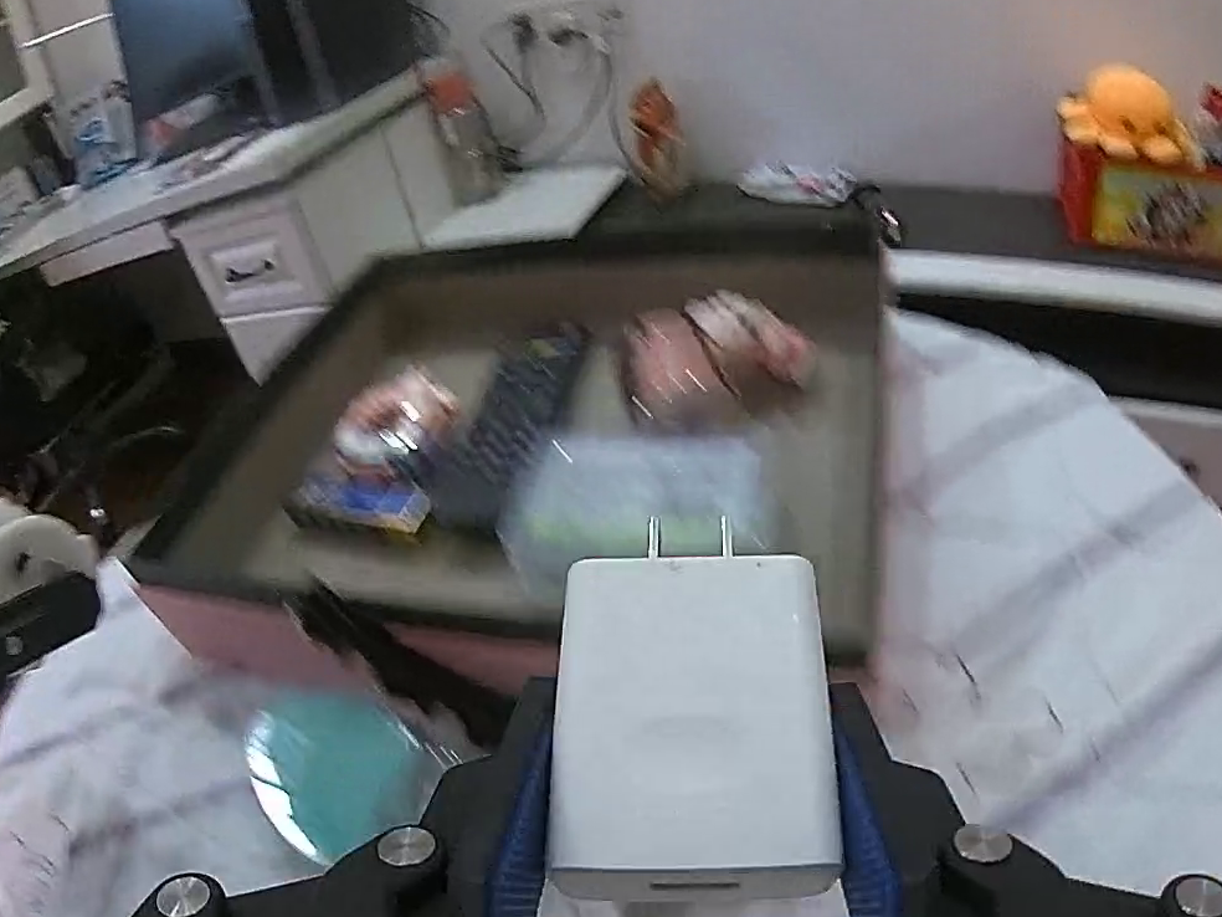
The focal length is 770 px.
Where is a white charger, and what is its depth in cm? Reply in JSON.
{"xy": [694, 729], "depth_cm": 10.4}
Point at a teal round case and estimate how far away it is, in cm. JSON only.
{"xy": [334, 766], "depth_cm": 20.4}
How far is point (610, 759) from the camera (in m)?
0.102
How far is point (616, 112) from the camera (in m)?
1.294
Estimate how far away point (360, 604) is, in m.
0.210
